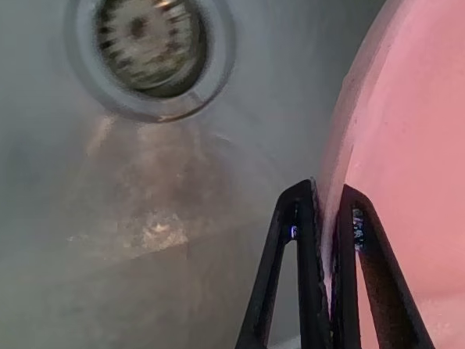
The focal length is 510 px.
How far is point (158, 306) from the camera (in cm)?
39.6
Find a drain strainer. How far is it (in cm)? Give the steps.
Pixel: (149, 34)
Opposite edges: (94, 36), (208, 36)
Size in the image = 208 - 94 = 114 px
Real size ≈ 8.3 cm
Distance = focal length × real size / size in the image = 510 × 8.3 / 114 = 37.1 cm
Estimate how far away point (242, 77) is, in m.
0.41
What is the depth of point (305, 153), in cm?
44.3
